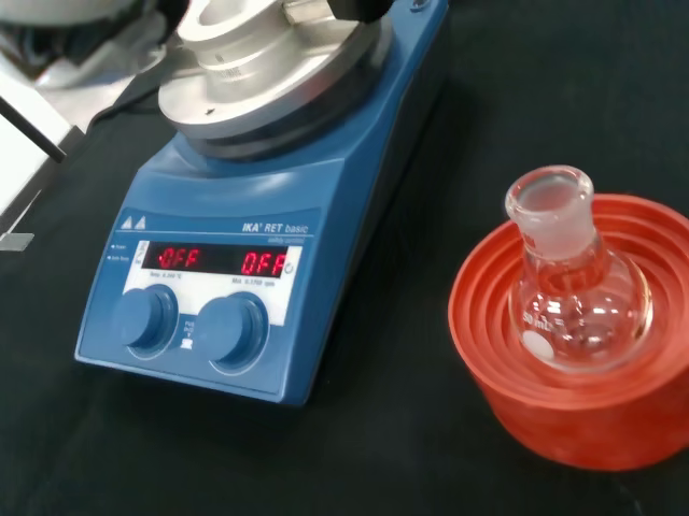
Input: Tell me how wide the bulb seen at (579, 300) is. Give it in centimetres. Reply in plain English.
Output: The real-world width of the bulb seen at (579, 300) is close to 4.0 centimetres.
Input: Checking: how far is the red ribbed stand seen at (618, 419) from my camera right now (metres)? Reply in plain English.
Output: Along the camera's viewing axis, the red ribbed stand seen at (618, 419) is 0.214 metres out.
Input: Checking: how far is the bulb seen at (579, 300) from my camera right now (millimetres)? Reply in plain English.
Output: From where the picture was taken, the bulb seen at (579, 300) is about 227 millimetres away.
